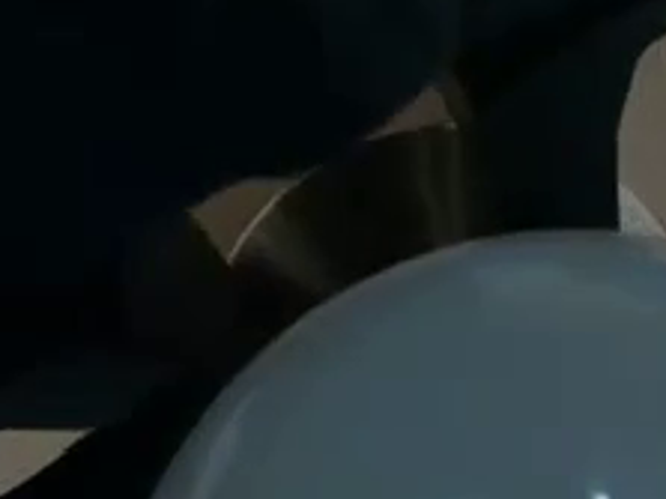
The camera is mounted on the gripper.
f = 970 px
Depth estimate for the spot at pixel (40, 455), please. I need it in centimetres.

19.2 centimetres

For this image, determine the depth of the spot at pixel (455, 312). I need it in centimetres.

6.3 centimetres

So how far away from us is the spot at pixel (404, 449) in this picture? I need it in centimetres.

5.9 centimetres

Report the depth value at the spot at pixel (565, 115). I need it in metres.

0.107 metres

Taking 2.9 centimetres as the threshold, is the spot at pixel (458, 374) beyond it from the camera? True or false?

true

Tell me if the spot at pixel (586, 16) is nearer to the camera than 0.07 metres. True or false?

false

